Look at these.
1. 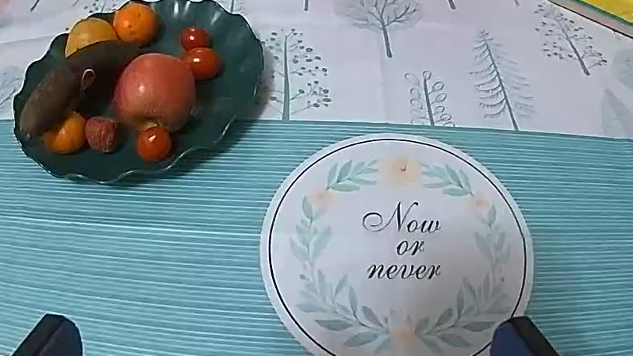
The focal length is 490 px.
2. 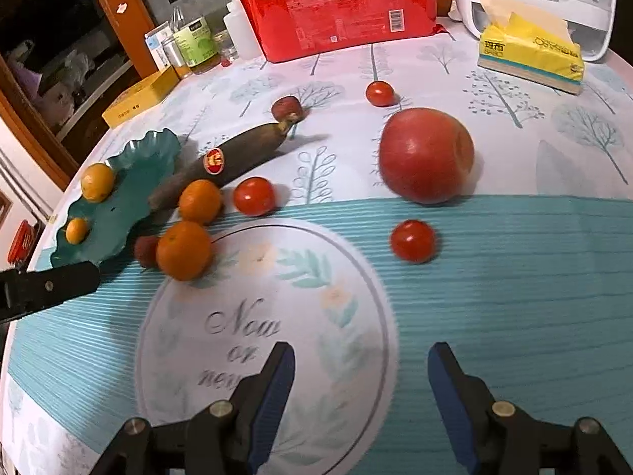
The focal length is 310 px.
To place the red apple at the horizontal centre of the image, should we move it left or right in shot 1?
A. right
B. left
A
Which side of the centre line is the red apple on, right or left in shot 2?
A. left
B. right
B
